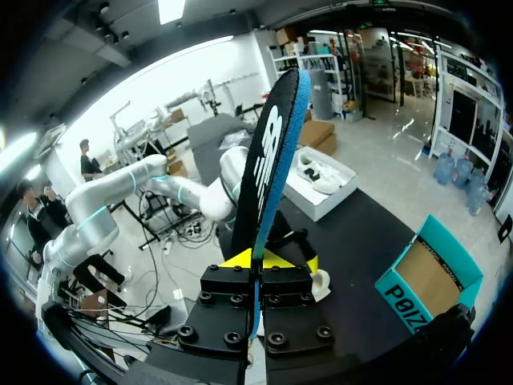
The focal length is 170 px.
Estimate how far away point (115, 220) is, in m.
2.597
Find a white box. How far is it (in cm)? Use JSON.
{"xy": [305, 202], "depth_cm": 67.3}
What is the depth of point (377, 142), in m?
2.250
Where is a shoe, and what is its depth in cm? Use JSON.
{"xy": [325, 180], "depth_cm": 75.7}
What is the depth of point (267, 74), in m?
4.206
